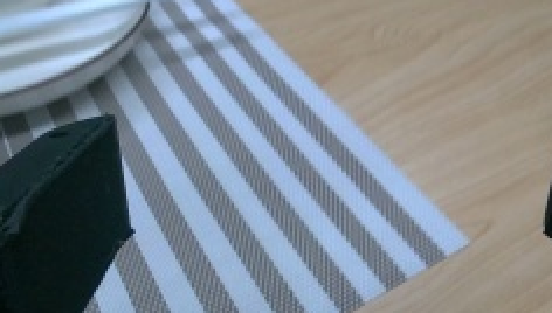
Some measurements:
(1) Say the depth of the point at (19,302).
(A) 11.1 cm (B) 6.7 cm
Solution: B
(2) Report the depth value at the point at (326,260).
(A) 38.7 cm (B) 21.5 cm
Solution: B
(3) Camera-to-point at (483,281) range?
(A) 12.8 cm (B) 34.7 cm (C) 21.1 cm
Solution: C
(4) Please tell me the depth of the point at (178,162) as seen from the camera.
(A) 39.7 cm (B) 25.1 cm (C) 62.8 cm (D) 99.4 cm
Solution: B
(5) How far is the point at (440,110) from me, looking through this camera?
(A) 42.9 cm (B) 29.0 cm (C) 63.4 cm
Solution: B
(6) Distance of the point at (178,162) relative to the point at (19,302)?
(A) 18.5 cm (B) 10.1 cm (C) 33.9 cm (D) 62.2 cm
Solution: A
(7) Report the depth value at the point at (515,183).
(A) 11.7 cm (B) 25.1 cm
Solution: B
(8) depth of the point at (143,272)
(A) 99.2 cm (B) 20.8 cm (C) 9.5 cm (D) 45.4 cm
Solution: B
